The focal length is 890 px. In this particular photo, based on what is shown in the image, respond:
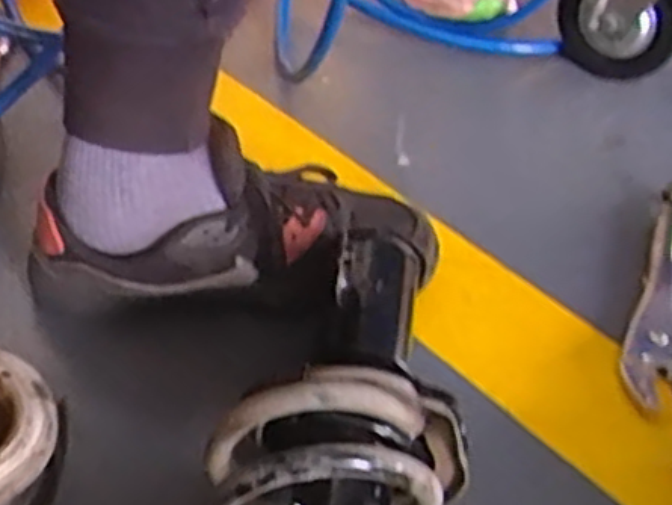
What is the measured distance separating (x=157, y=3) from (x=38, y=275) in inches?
8.68

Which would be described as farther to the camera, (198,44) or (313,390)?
(198,44)

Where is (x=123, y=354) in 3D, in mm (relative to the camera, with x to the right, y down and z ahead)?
(-143, 68, 584)

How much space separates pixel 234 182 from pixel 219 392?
143mm

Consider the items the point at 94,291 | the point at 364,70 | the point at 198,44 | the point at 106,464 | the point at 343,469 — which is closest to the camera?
the point at 343,469

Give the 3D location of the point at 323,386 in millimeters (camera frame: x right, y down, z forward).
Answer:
(-6, 65, 429)

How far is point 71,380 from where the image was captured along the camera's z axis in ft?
1.843

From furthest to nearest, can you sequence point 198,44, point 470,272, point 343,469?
point 470,272
point 198,44
point 343,469

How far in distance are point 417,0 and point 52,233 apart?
20.51 inches

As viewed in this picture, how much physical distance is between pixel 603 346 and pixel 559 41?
363mm

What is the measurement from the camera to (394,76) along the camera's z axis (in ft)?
2.853

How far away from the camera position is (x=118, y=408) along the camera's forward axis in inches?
22.11

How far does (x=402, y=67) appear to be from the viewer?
0.884m

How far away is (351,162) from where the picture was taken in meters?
0.734

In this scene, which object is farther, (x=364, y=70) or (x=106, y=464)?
(x=364, y=70)

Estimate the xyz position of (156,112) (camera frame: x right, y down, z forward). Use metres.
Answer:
(-0.100, -0.078, 0.489)

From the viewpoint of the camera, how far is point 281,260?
0.570 metres

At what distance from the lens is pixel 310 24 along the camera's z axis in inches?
37.38

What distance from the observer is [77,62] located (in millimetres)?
489

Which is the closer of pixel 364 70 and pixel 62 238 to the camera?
pixel 62 238

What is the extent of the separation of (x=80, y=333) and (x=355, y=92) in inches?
14.63

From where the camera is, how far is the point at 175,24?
0.472 m

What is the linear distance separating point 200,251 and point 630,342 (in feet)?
0.987
